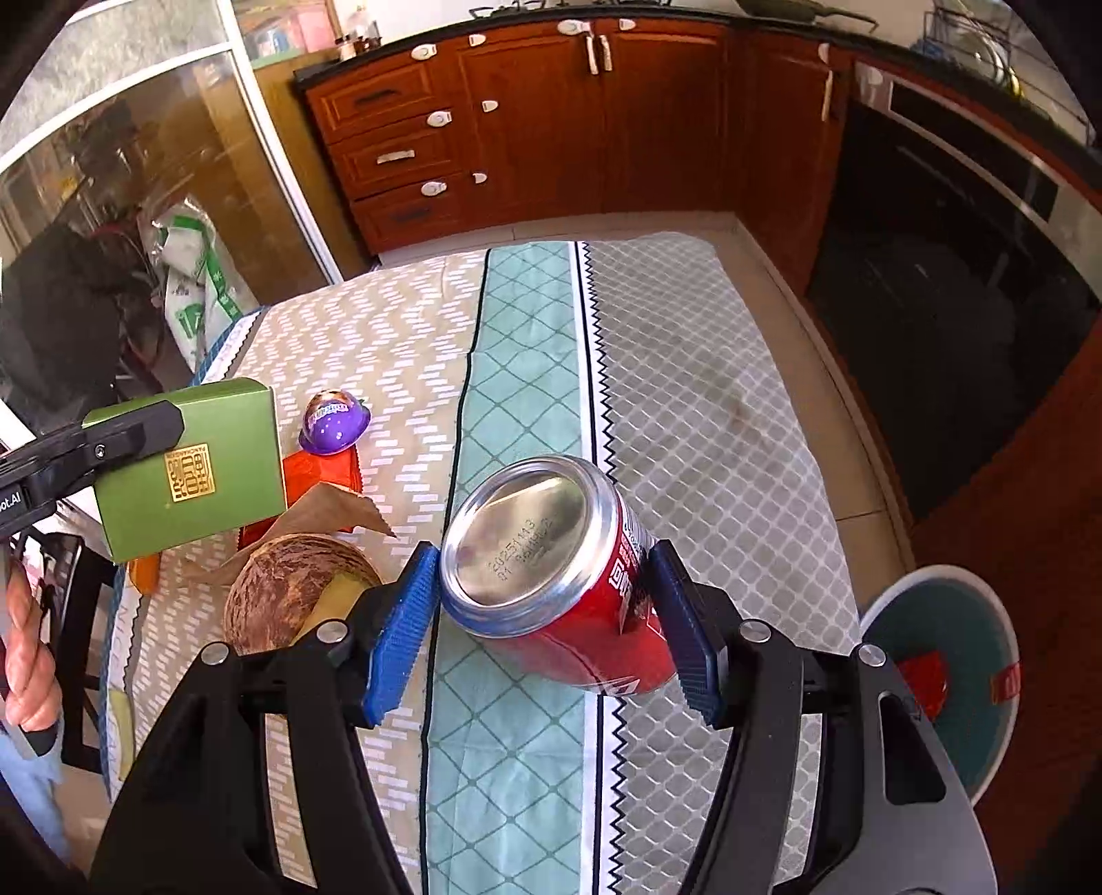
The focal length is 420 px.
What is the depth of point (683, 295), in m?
0.31
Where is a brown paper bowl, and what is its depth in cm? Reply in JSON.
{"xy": [281, 582], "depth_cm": 20.0}
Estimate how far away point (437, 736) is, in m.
0.17
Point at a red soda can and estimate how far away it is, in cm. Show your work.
Position in the image: (541, 554)
Opposite edges: (442, 600), (641, 566)
Apparent size = √((641 - 442)² + (600 - 566)²) = 202 px
Physical size ≈ 5.2 cm
Distance = focal length × physical size / apparent size = 420 × 5.2 / 202 = 10.8 cm
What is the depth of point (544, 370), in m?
0.28
